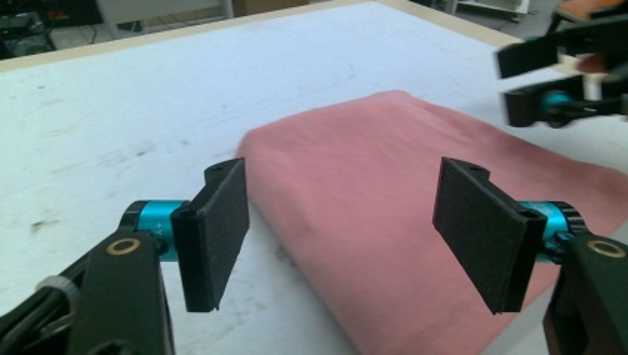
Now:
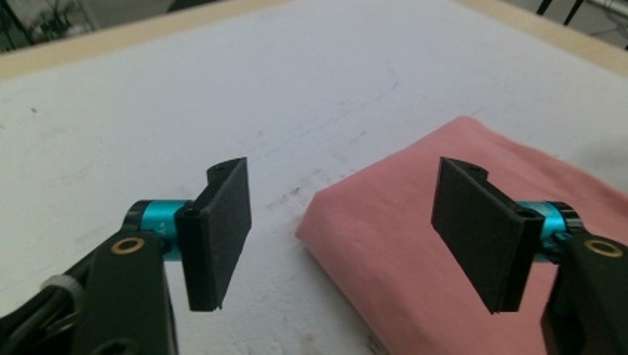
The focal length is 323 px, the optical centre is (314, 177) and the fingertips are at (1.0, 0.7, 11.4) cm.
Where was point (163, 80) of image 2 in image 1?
[153, 70]
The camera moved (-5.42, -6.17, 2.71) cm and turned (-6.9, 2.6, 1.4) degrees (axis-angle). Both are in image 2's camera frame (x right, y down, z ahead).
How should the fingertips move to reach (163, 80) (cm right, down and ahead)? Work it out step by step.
Match in image 1: (153, 70)
Lens distortion: small
Without the rotation = (153, 70) rotated by (6.9, -2.6, -1.4) degrees = (122, 26)
Shift in y = 26 - 80 = -54 px
Pixels from centre = 26 - 177 = -151 px
Depth = (focal length * move down - pixels from centre * move ahead) / shift = (323 * (-6.17) - (-151) * 2.71) / (-54) = (-1992.91 - (-409.21)) / (-54) = -1583.7 / (-54) = 29.3 cm
Right of the camera = (x - centre x) * depth / focal length = (163 - 314) * 29.3 / 323 = -13.7 cm
Down from the camera = (y - centre y) * depth / focal length = (80 - 177) * 29.3 / 323 = -8.8 cm
Offset = (right, down, depth) - fingertips = (-13.7, -8.8, 29.3) - (1.0, 0.7, 11.4) = (-14.7, -9.5, 17.9) cm
Would the fingertips close on that exact spot? no
